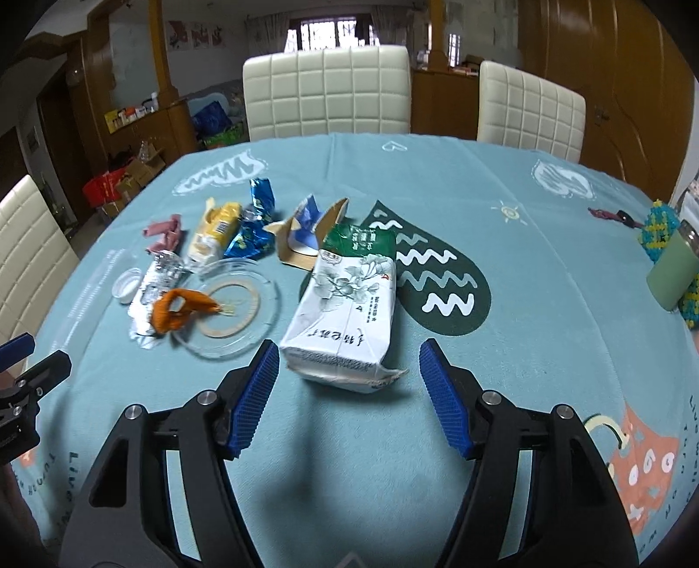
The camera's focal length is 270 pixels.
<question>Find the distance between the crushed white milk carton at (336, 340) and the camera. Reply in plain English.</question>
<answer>The camera sees the crushed white milk carton at (336, 340) at a depth of 12.4 centimetres.</answer>
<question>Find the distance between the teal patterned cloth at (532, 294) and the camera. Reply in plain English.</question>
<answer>The camera sees the teal patterned cloth at (532, 294) at a depth of 18.7 centimetres.</answer>
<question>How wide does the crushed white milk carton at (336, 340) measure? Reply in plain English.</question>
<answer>The true width of the crushed white milk carton at (336, 340) is 5.2 centimetres.</answer>
